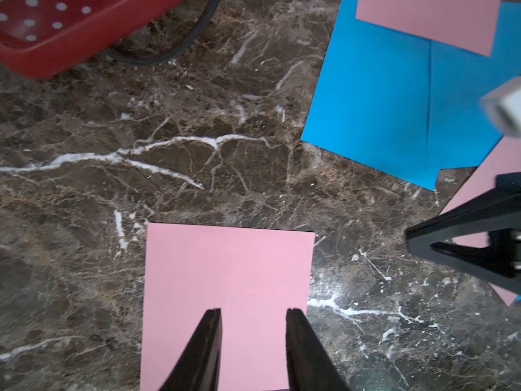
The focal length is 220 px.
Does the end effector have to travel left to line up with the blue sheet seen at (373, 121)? no
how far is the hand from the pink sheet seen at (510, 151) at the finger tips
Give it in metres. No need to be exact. 0.42
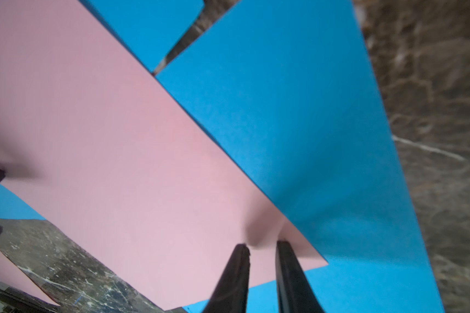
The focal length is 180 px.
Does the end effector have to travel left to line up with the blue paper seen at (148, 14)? yes
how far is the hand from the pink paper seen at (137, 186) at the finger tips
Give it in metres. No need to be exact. 0.07
